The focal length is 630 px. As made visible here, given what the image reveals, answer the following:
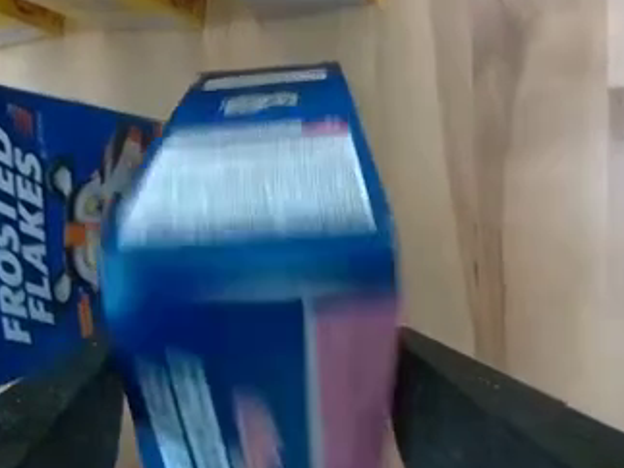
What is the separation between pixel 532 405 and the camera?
0.080 m

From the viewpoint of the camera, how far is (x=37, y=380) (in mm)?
77

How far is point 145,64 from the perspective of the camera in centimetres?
23.1

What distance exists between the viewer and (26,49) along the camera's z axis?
243 mm

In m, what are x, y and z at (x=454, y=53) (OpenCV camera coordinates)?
(0.052, -0.068, 0.251)

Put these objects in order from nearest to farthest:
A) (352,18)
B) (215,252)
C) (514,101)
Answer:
(215,252), (352,18), (514,101)

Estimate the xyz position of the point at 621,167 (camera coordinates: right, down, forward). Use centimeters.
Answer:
(10.6, -2.3, 24.2)

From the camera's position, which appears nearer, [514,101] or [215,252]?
[215,252]

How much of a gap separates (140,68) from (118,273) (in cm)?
16.8

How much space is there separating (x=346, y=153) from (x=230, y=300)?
0.034 metres

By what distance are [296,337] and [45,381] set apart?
0.034 meters

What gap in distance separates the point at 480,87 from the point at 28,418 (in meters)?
0.220

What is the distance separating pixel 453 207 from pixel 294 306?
18.0 cm

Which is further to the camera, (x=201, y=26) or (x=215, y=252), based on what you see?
(x=201, y=26)

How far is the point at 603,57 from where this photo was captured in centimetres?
24.0

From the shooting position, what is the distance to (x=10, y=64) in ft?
0.802

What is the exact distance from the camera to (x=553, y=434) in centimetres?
7.3

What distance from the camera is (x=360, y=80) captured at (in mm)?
216

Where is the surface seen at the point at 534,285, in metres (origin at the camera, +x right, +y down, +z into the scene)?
(0.081, 0.019, 0.250)

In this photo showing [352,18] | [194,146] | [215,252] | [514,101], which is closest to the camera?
[215,252]

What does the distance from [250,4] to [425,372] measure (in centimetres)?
15.1

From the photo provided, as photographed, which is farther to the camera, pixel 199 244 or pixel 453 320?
pixel 453 320

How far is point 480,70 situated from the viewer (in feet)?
0.819
